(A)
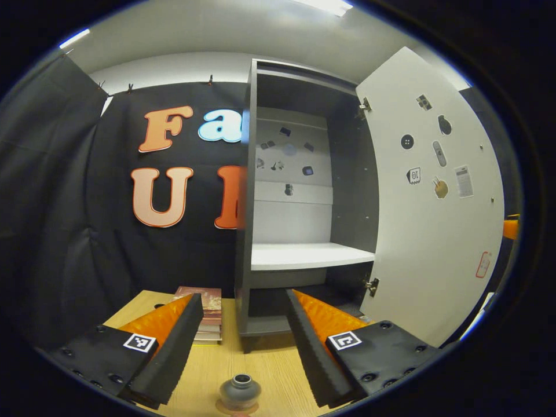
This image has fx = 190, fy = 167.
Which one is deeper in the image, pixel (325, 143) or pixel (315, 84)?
pixel (325, 143)

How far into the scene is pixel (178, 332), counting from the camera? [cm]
7.2 centimeters

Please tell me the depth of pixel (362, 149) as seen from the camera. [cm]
53.5 centimeters

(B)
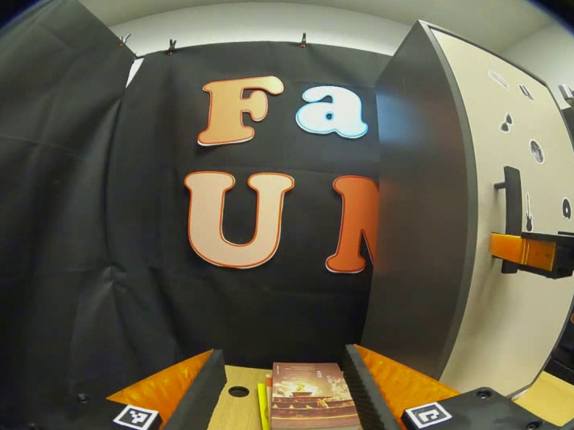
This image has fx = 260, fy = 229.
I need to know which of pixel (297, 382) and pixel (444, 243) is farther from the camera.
pixel (297, 382)

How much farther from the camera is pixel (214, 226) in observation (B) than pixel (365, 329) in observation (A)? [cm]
67.2 centimeters

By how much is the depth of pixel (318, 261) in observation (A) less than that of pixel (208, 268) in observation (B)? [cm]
35.6 centimeters

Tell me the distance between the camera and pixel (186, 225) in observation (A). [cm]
74.1 centimeters

